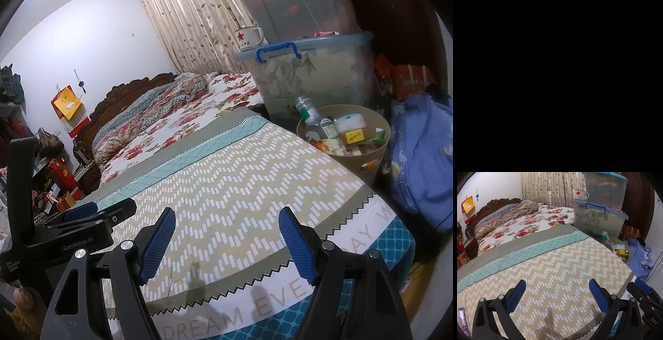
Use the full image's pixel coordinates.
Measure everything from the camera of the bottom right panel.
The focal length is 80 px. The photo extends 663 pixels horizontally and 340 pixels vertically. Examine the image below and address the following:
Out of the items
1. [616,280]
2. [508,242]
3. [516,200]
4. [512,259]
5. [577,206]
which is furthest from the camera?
[516,200]

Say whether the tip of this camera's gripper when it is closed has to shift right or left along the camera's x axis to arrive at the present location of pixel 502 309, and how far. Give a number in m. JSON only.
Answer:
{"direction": "left", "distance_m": 0.048}

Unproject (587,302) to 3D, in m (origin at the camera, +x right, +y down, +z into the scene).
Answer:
(0.075, 0.111, 0.167)

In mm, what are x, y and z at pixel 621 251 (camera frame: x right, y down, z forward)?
(344, -41, 328)

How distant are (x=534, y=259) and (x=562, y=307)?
19.1cm

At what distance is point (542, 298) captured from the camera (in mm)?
179

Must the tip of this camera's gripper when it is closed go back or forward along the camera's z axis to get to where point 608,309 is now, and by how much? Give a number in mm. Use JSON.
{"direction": "back", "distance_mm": 77}

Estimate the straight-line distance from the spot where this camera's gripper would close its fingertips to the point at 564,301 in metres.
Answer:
0.085

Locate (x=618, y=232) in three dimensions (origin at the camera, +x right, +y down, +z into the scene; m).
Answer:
(0.438, -0.194, 0.428)

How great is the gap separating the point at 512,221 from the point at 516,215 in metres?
0.200

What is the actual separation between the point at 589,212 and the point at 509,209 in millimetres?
1800

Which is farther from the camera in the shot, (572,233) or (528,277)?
(572,233)

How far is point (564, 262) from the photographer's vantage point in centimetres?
26.8

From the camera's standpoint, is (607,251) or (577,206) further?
(577,206)

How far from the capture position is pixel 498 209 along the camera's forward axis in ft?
4.154

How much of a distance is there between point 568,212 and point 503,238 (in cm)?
93.3

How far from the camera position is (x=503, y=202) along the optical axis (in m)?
1.301

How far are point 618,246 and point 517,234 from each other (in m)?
0.754

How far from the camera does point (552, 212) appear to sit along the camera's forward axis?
3.620 ft

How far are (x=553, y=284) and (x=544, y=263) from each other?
3.33 inches

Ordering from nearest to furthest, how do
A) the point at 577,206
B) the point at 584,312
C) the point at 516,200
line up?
1. the point at 584,312
2. the point at 577,206
3. the point at 516,200

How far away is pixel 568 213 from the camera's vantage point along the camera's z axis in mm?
982

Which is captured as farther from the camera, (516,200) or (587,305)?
(516,200)

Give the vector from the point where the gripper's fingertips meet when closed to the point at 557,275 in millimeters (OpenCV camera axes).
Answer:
(-1, 14, 101)

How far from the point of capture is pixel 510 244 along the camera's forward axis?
0.381 m

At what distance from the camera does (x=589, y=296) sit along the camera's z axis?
0.180 metres

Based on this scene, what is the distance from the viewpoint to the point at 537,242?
14.46 inches
